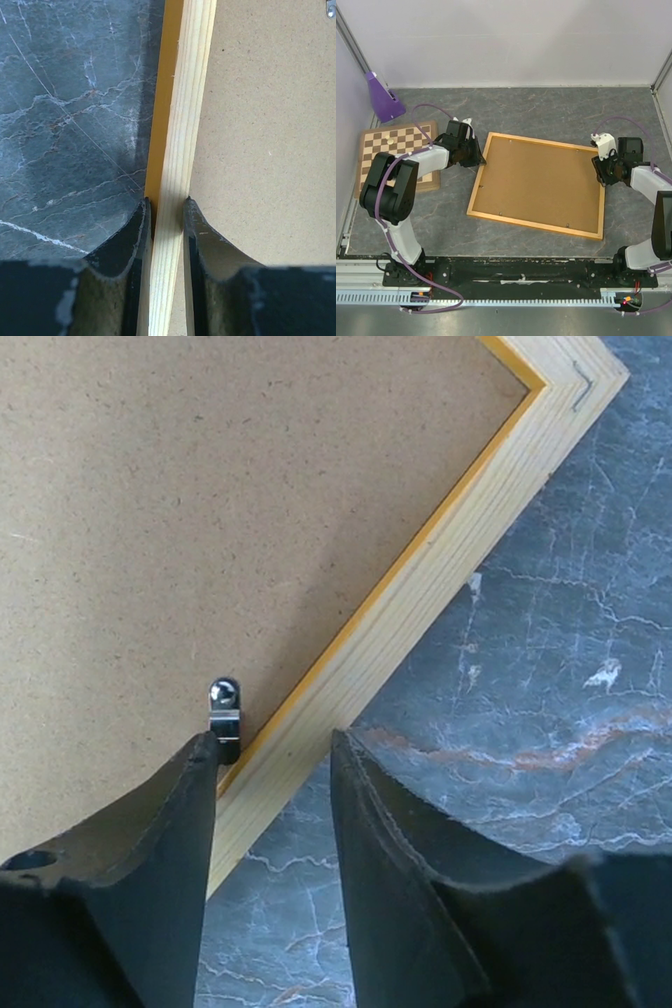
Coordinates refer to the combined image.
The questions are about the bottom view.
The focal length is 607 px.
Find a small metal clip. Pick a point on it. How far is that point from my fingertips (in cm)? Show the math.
Where the fingertips would meet: pixel (272, 743), depth ≈ 14.9 cm
Small metal clip: pixel (226, 704), depth ≈ 16.0 cm
Forward = object depth − fingertip depth = 16.0 − 14.9 = 1.1 cm
Right of the fingertips ≈ -1.2 cm
Down from the fingertips ≈ -0.9 cm
Distance = √(forward² + right² + down²) = √(1.1² + (-1.2)² + (-0.9)²) = 1.9 cm
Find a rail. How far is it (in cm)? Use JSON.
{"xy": [415, 581], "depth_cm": 15.0}
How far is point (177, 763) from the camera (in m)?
0.119
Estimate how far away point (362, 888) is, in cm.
9.3
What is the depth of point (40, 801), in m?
0.166
